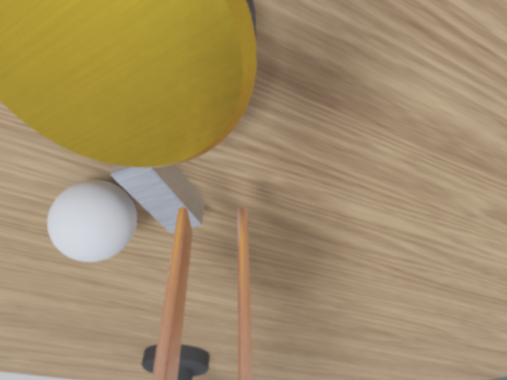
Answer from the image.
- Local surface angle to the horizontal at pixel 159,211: 0 deg
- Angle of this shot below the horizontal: 42 deg
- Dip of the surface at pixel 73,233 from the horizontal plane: 37 deg
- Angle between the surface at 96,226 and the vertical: 38 deg
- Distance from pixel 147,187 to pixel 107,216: 2.4 centimetres
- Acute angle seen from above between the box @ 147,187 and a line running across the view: 68 deg
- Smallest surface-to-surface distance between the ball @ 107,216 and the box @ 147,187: 0.7 centimetres
